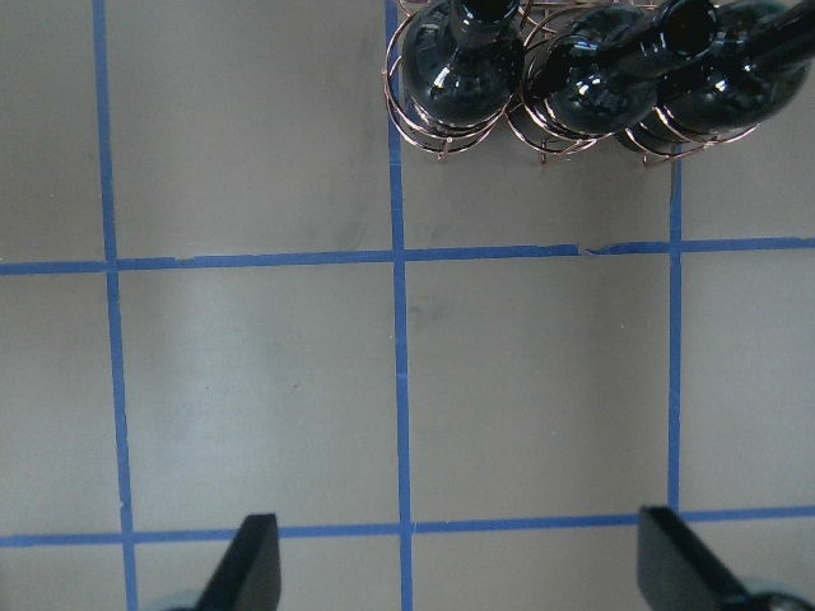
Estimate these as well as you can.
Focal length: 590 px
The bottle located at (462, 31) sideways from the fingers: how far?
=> 1 cm to the right
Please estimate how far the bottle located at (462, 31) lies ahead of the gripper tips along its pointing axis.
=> 11 cm
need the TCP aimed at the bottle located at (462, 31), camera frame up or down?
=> up
